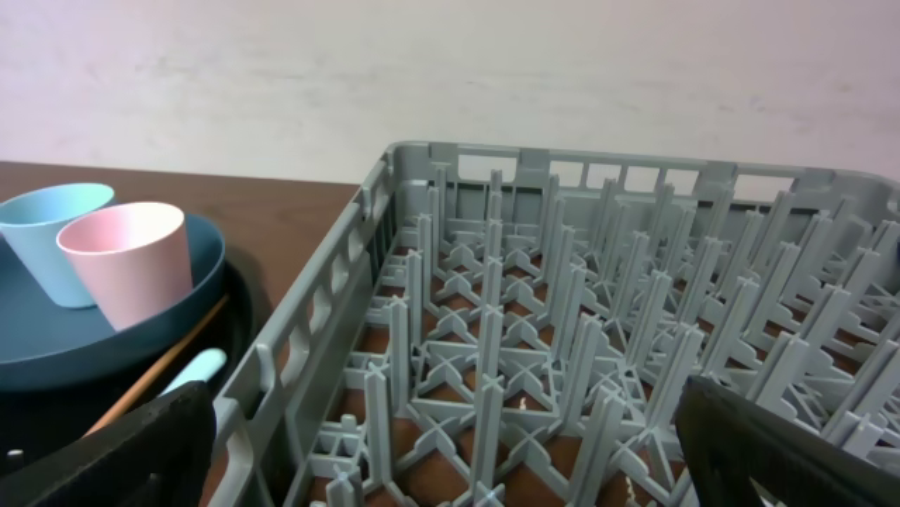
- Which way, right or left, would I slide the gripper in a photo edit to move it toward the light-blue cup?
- left
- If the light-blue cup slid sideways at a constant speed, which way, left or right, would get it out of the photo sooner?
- left
